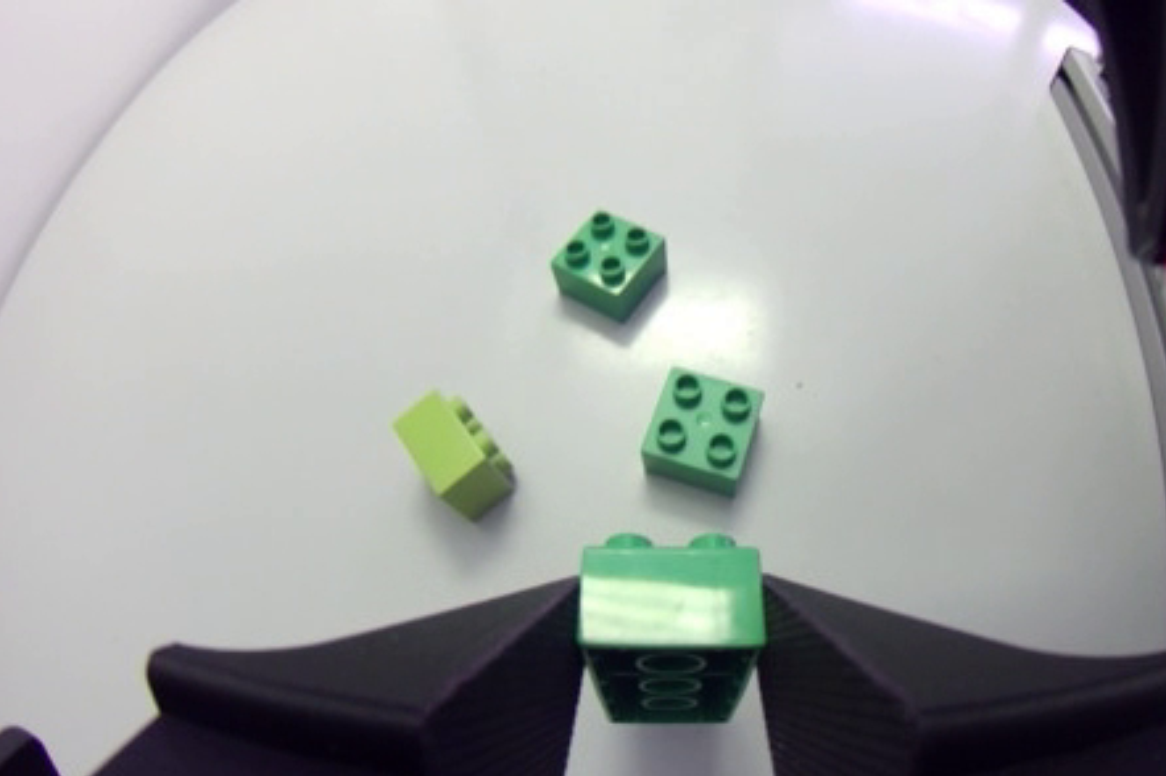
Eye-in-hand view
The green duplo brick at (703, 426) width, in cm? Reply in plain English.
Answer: A grasp on the green duplo brick at (703, 426) requires a jaw opening of about 3.0 cm.
